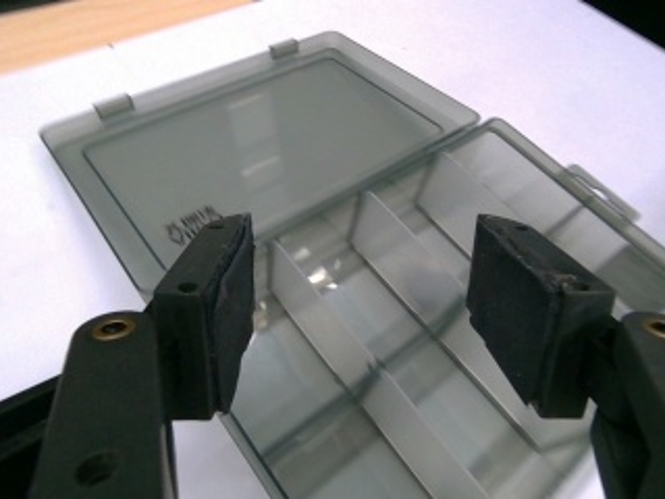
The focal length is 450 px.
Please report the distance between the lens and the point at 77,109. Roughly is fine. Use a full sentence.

The point at 77,109 is at a depth of 26 cm.

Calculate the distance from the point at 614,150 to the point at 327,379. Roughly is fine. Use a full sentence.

The distance of the point at 614,150 from the point at 327,379 is about 26 cm.

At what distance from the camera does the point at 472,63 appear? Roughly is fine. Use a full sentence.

From the viewpoint of this photo, the point at 472,63 is 34 cm away.

